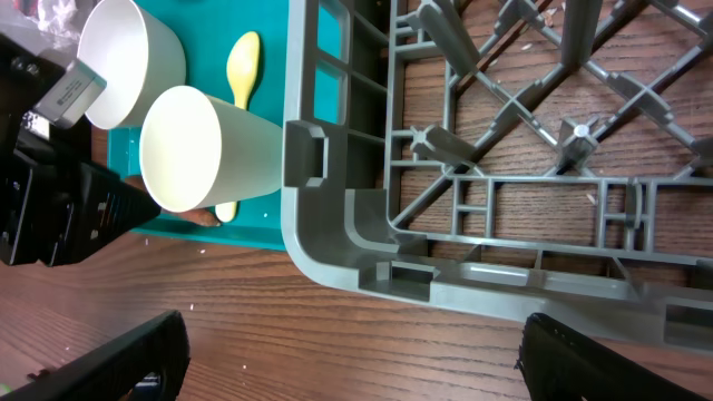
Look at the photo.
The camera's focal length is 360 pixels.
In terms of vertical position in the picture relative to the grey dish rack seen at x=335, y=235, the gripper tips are further down.
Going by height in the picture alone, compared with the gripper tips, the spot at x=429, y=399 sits lower.
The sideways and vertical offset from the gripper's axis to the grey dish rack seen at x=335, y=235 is 1 centimetre to the left and 2 centimetres down.
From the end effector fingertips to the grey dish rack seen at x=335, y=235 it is 9 centimetres.
